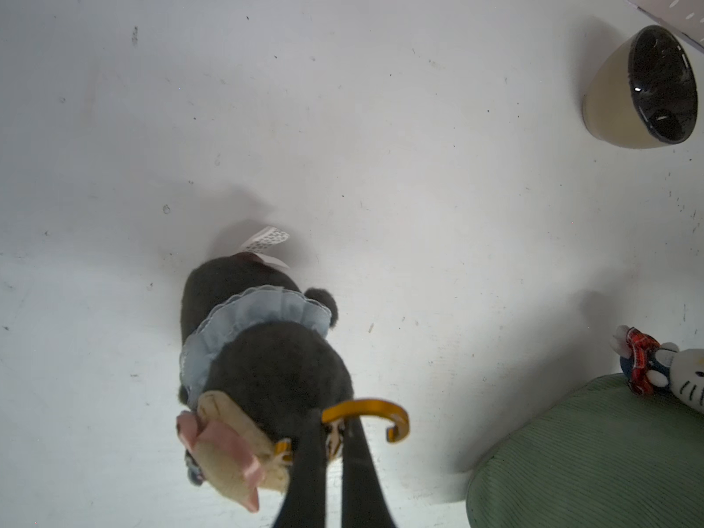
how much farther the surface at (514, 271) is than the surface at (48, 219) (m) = 0.14
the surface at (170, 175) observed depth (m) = 0.19
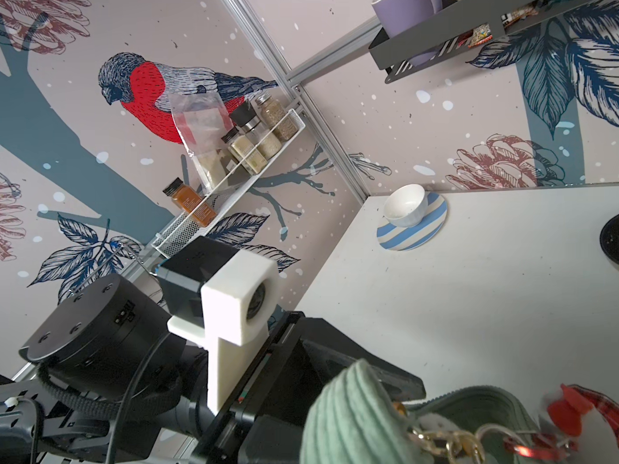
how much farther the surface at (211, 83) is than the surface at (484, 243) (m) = 0.19
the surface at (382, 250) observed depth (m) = 0.77
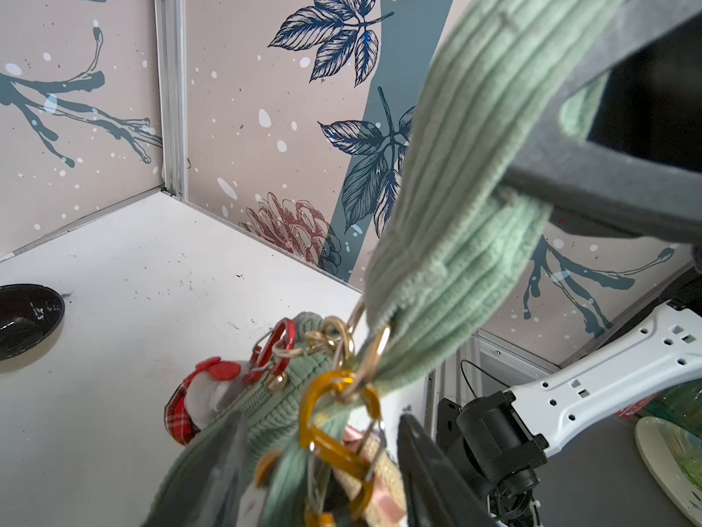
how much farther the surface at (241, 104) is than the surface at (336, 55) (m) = 0.09
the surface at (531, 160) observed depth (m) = 0.06
